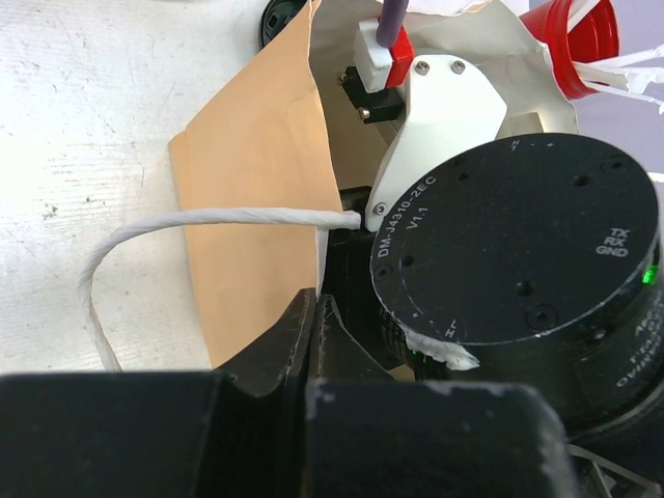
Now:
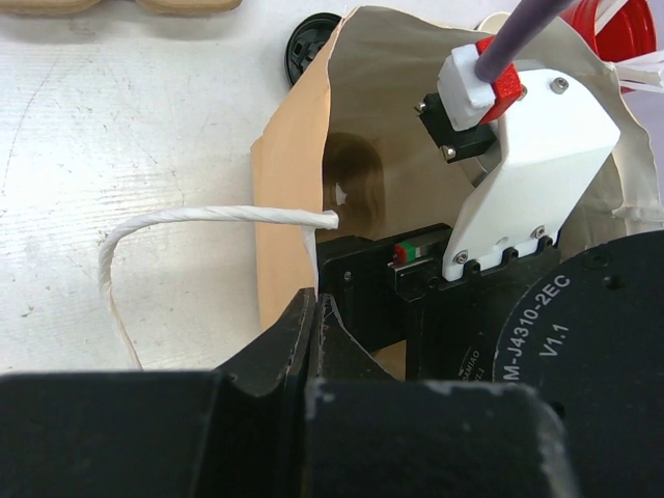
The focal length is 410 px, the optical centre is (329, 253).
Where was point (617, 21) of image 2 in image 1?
[585, 24]
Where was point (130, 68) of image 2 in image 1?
[85, 24]
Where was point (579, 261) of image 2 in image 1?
moved
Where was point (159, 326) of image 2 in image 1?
[112, 310]
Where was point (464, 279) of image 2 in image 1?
moved
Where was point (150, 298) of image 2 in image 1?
[104, 280]
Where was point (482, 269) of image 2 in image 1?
moved
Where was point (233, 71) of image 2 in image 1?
[203, 38]
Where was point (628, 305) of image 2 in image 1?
moved
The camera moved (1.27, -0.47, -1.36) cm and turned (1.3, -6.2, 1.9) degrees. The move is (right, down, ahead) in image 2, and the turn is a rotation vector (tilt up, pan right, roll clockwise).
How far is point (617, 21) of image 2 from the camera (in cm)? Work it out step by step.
In image 1: (585, 24)
Lens distortion: small
Corrected for the turn = (585, 24) rotated by (-1.3, 6.2, -1.9) degrees = (639, 9)
Parallax in x = 639 - 617 = 22 px
Pixels from centre = 639 - 329 = 310 px
Depth = (focal length * move right - pixels from centre * move ahead) / parallax = (410 * 1.27 - 310 * (-1.36)) / 22 = (520.7 - (-421.6)) / 22 = 942.3 / 22 = 42.8 cm
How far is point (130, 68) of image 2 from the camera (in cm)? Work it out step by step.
In image 1: (85, 24)
Lens distortion: small
Corrected for the turn = (85, 24) rotated by (-1.3, 6.2, -1.9) degrees = (137, 55)
Parallax in y = 55 - 68 = -13 px
Pixels from centre = 55 - 253 = -198 px
Depth = (focal length * move down - pixels from centre * move ahead) / parallax = (410 * (-0.47) - (-198) * (-1.36)) / (-13) = (-192.7 - 269.28) / (-13) = -461.98 / (-13) = 35.5 cm
